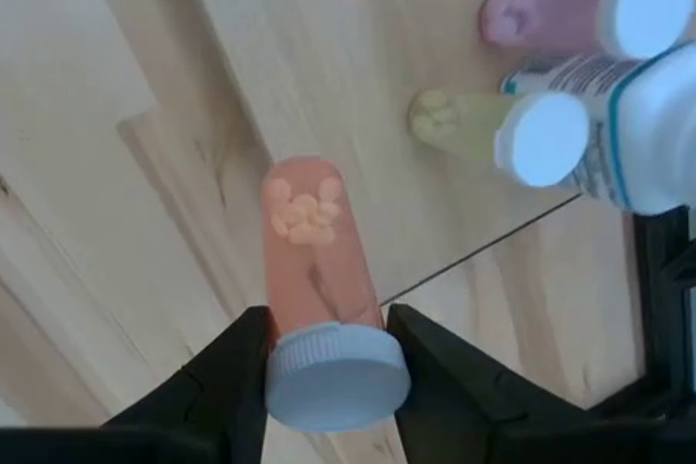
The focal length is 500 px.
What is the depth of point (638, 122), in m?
0.146
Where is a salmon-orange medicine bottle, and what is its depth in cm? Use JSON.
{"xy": [337, 370], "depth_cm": 8.4}
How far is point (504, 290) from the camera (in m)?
0.303
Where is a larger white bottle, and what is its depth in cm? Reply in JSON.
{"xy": [676, 107], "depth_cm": 14.2}
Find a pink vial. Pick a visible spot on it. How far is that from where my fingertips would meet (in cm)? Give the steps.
Where the fingertips would meet: pixel (327, 329), depth ~ 10.9 cm
Pink vial: pixel (618, 8), depth ~ 13.5 cm
Forward = object depth - fingertip depth = 13.5 - 10.9 = 2.6 cm
Right of the fingertips ~ 8.2 cm
Down from the fingertips ~ -8.3 cm
Total distance = sqrt(forward**2 + right**2 + down**2) = sqrt(2.6**2 + 8.2**2 + (-8.3)**2) = 12.0 cm
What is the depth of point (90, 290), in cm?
23.0
